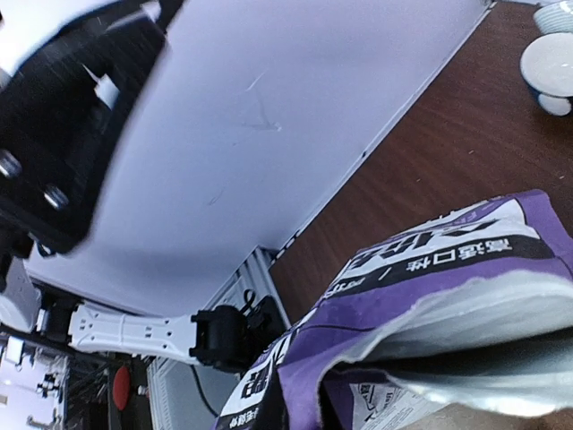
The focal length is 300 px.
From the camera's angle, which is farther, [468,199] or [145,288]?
[145,288]

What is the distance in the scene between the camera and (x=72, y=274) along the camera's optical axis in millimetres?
495

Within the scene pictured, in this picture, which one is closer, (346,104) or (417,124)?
(417,124)

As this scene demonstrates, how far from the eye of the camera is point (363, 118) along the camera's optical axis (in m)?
0.522

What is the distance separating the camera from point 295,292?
0.488m

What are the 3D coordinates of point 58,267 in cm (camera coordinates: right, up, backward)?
(-46.3, -10.8, -47.6)

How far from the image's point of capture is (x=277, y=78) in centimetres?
43.5

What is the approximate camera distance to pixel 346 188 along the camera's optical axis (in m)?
0.500

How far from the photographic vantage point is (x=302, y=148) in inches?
20.34

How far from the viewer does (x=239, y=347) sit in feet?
1.172

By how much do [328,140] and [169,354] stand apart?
42.4 cm

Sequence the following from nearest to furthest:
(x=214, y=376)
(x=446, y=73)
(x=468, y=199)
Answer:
1. (x=468, y=199)
2. (x=446, y=73)
3. (x=214, y=376)

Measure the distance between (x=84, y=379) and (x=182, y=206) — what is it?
3.331 meters

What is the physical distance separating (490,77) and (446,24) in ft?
0.593

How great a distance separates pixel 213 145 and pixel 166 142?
0.243 feet

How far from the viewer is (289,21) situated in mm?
387

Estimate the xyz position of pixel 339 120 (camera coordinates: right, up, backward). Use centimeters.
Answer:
(8.5, 16.1, -51.0)
